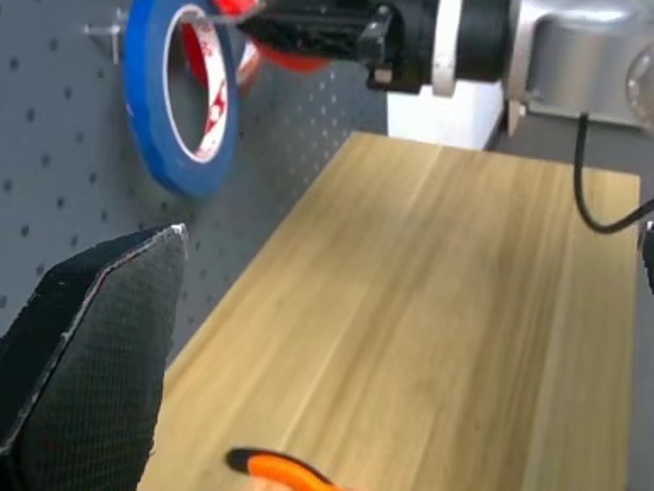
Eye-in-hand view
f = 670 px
* **the surface at column 529, row 380/the surface at column 24, row 347 farther from lens:** The surface at column 529, row 380
* **farther of the surface at column 361, row 229 and the surface at column 378, row 158:** The surface at column 378, row 158
* **camera range to the surface at column 138, row 312:** 0.09 meters
* **estimated depth of the surface at column 70, row 271:** 0.08 meters
